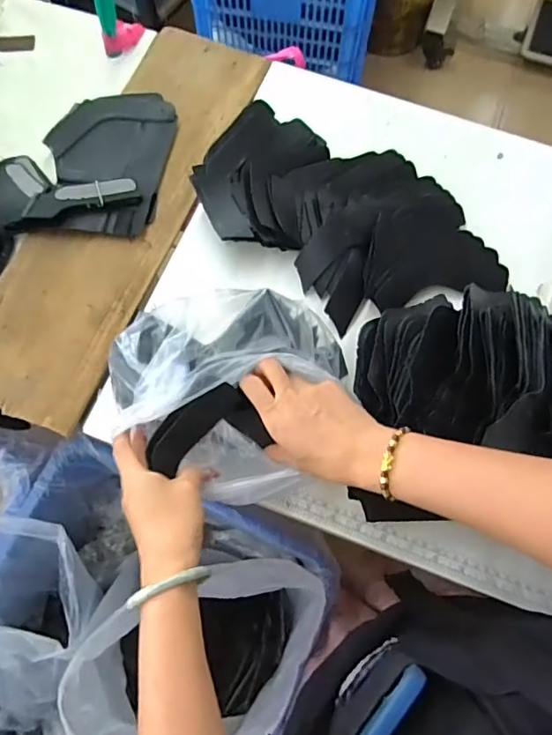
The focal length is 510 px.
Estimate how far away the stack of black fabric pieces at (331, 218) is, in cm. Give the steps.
Edge pixels: (257, 100), (493, 292)
Real span ≈ 34.0 cm
Apparent span = √((493 - 257)² + (292 - 100)²) = 304 px
Depth = focal length × real span / apparent span = 510 × 34.0 / 304 = 57.0 cm
